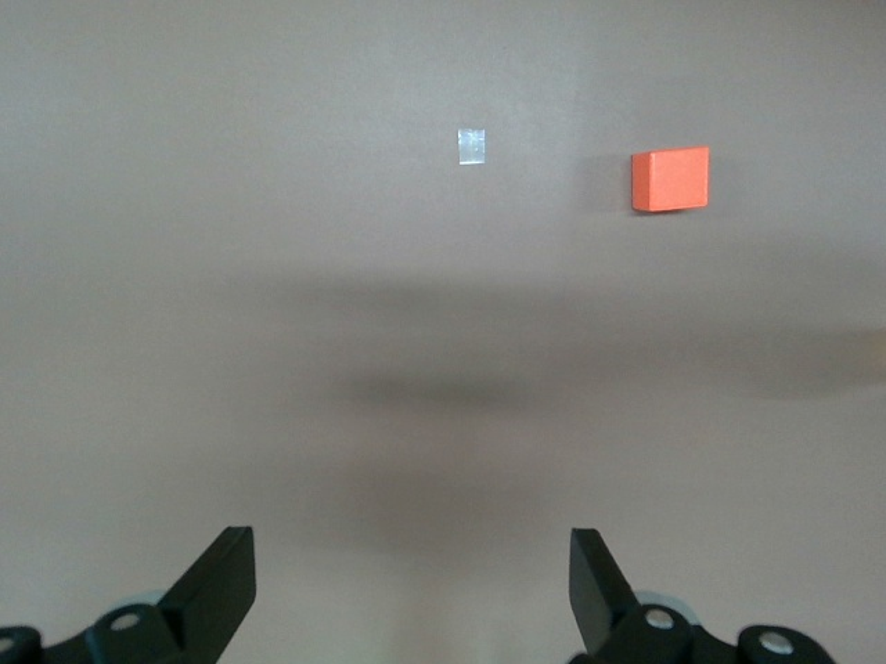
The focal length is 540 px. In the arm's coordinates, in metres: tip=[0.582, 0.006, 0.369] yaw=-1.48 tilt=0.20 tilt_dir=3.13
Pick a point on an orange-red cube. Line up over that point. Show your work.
Orange-red cube: at (672, 181)
Going straight down, the gripper lands at: (443, 291)
Error right in the picture ~ 0.197 m
Error up in the picture ~ 0.101 m
Picture right, in the arm's axes = (cos(yaw), sin(yaw)) = (cos(-1.48), sin(-1.48)) = (0.091, -0.996)
Picture up, in the arm's axes = (-sin(yaw), cos(yaw)) = (0.996, 0.091)
Move = error right * picture right + error up * picture up = 0.197 * (0.091, -0.996) + 0.101 * (0.996, 0.091) = (0.119, -0.187) m
Target = tip + move = (0.582, 0.006) + (0.119, -0.187) = (0.701, -0.181) m
Distance to move = sqrt(0.119**2 + (-0.187)**2) = 0.222 m
Lined up to begin with (within 0.02 m)? 0.222 >= 0.02, so no
